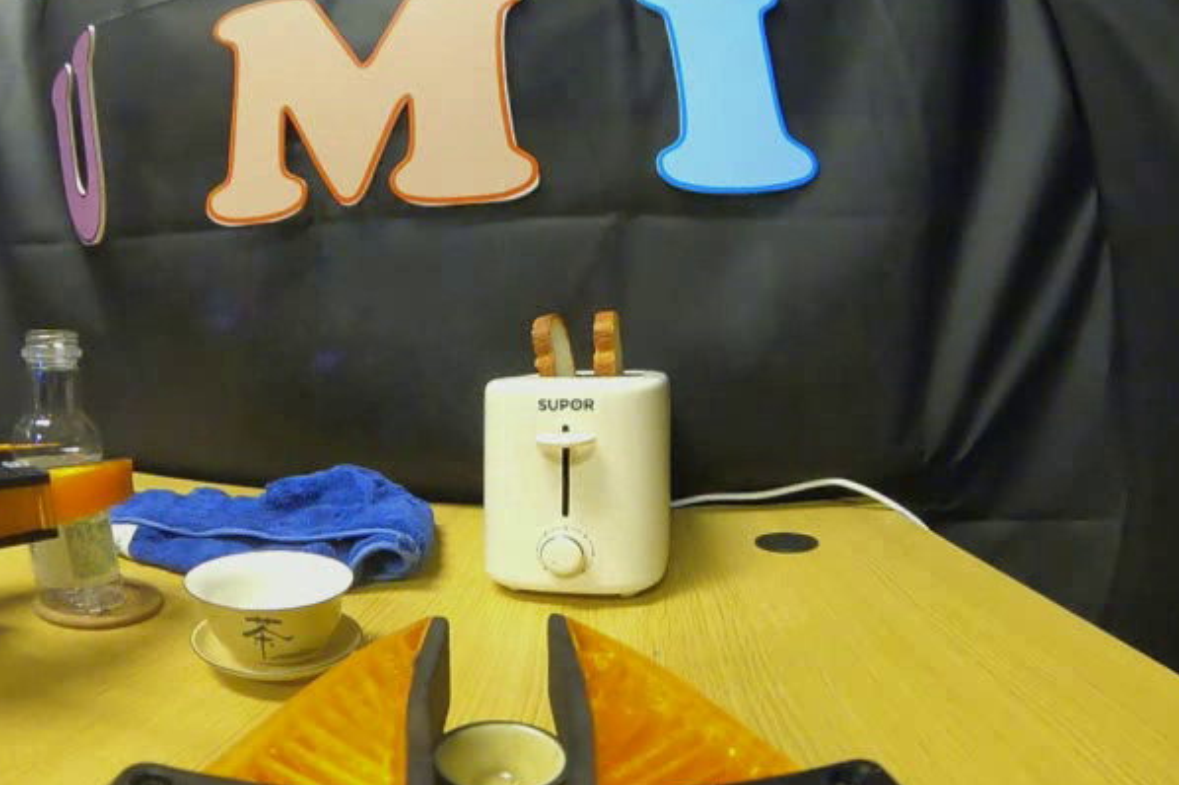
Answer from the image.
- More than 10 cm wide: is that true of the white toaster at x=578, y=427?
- yes
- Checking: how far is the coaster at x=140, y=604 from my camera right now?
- Roughly 0.342 m from the viewpoint.
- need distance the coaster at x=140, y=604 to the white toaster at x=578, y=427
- I get 0.331 m.
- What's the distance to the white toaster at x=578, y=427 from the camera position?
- I'd estimate 0.394 m.
